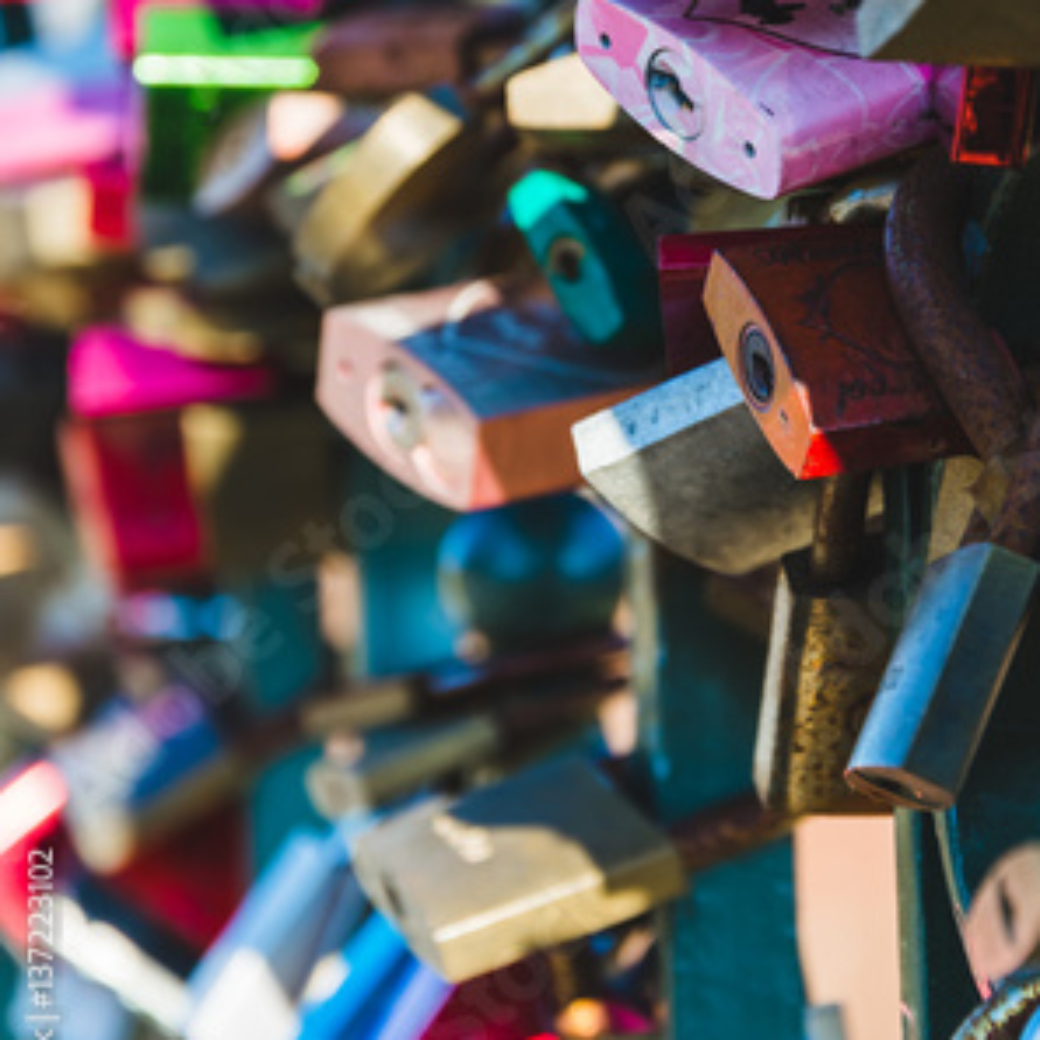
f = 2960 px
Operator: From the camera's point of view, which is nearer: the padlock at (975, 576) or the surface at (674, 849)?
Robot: the padlock at (975, 576)
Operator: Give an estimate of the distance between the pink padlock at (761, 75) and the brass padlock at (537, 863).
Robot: ~116 mm
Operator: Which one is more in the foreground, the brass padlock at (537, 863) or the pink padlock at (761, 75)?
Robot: the pink padlock
